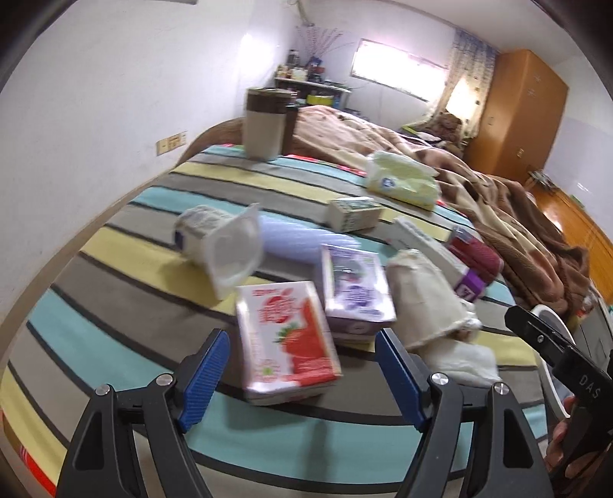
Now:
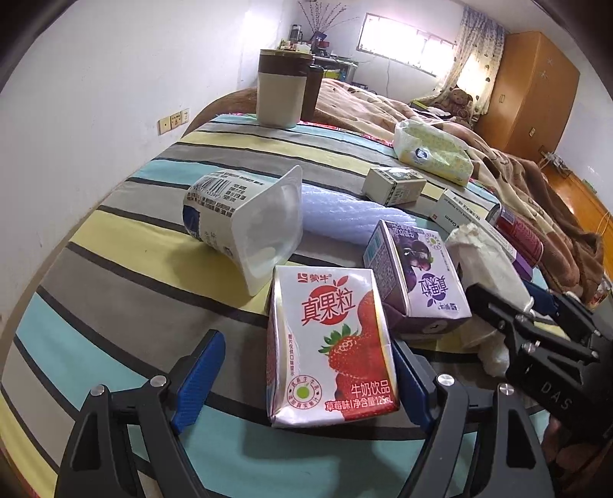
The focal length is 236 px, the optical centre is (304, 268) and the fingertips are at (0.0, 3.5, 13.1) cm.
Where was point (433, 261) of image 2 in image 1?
[364, 276]
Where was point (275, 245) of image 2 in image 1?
[240, 262]
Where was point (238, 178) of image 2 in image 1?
[212, 212]
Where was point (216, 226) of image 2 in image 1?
[194, 247]
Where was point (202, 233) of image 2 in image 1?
[186, 252]
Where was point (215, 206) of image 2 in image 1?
[195, 232]
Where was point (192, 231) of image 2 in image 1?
[180, 249]
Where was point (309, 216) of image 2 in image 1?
[269, 241]
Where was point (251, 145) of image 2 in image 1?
[234, 178]
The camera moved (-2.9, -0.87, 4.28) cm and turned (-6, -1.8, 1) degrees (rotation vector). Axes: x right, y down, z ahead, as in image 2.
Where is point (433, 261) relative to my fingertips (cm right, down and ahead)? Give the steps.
Same point in image 1: (364, 276)
Lens distortion: too large to triangulate
Depth by eye ~ 13.0 cm
Right of the camera ~ 8.0 cm
Down from the camera ~ -0.5 cm
From the fingertips = (right, down, depth) - fingertips = (8.0, -0.5, 13.0) - (0.0, 3.5, 13.1) = (8.0, -4.0, -0.1) cm
Between the fingers? no
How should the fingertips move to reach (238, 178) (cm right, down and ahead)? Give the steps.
Same point in image 1: (212, 212)
Lens distortion: too large to triangulate
Depth by eye ~ 12.1 cm
Right of the camera ~ -3.6 cm
Down from the camera ~ -5.0 cm
From the fingertips = (right, down, depth) - fingertips = (-3.6, -5.0, 12.1) - (0.0, 3.5, 13.1) = (-3.6, -8.5, -1.0) cm
Between the fingers? no
